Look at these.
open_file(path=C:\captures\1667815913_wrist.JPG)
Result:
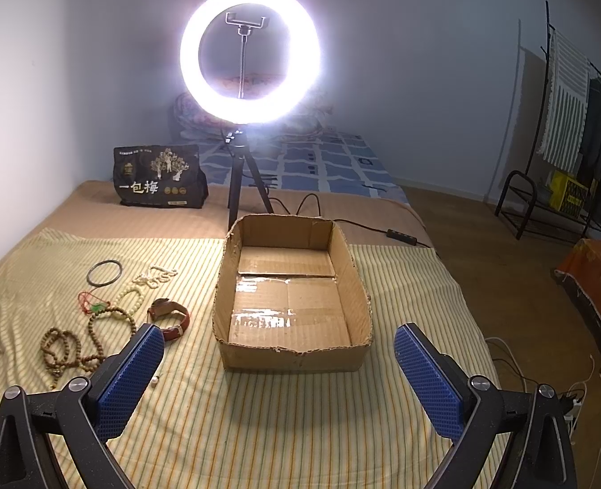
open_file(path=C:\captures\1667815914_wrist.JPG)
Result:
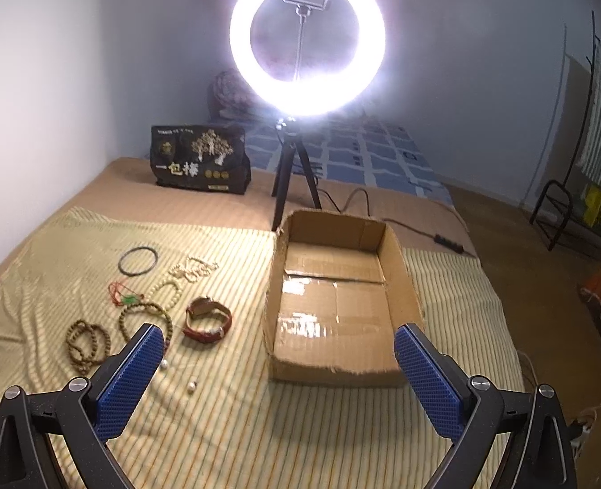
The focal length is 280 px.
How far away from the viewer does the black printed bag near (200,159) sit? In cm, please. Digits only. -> 55
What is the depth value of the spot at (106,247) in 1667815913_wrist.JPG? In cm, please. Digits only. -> 44
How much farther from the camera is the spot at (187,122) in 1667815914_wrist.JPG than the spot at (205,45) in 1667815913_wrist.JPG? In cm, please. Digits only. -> 64
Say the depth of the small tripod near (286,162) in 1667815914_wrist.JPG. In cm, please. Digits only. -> 47
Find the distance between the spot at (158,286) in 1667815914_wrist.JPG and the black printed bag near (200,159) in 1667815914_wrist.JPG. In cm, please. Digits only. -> 31
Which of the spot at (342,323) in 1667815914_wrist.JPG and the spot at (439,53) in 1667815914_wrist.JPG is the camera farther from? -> spot at (439,53) in 1667815914_wrist.JPG
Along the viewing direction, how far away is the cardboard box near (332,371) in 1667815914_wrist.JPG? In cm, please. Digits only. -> 23
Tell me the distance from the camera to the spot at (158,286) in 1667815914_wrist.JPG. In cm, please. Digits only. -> 35
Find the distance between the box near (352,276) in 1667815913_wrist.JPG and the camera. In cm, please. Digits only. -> 37
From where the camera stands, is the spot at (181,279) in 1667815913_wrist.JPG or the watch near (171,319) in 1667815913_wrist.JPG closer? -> watch near (171,319) in 1667815913_wrist.JPG
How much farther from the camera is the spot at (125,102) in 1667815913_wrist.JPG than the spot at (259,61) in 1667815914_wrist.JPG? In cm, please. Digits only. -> 38
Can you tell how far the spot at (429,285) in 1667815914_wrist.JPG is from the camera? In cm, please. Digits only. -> 41
